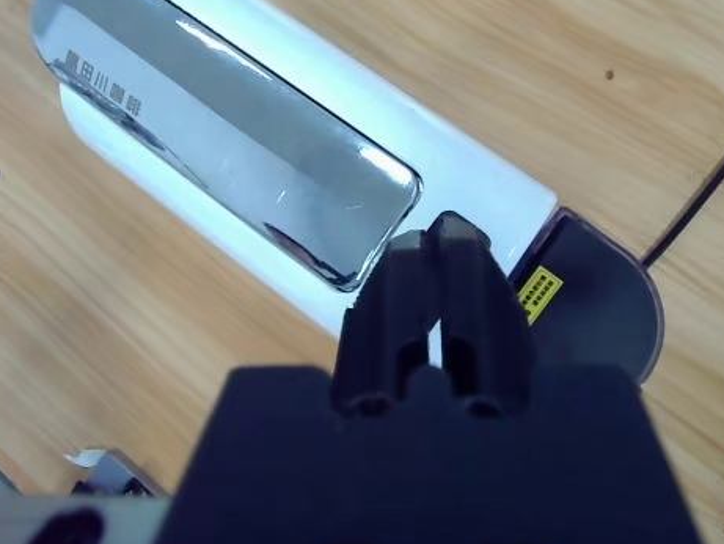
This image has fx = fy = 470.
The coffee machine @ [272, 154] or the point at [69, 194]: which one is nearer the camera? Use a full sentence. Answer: When the coffee machine @ [272, 154] and the point at [69, 194] are compared by distance to the camera, the closer is the coffee machine @ [272, 154].
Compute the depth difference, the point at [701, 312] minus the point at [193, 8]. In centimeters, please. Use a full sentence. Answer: How much farther the point at [701, 312] is than the point at [193, 8] from the camera: 13.1 centimetres.
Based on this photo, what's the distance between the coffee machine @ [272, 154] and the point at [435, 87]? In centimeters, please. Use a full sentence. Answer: A string stretched from the coffee machine @ [272, 154] to the point at [435, 87] would measure 24.8 centimetres.
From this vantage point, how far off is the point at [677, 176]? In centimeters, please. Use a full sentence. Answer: Along the camera's viewing axis, the point at [677, 176] is 31.9 centimetres out.
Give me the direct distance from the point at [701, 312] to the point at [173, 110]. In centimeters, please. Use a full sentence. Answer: Measured point to point, the point at [701, 312] and the point at [173, 110] are 35.9 centimetres apart.
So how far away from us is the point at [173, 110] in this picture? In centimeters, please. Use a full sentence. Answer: Judging by eye, the point at [173, 110] is 18.0 centimetres from the camera.
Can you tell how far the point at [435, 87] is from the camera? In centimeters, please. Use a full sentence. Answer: The camera is separated from the point at [435, 87] by 37.2 centimetres.
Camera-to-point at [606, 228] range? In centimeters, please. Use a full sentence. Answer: The camera's distance to the point at [606, 228] comes out to 33.5 centimetres.
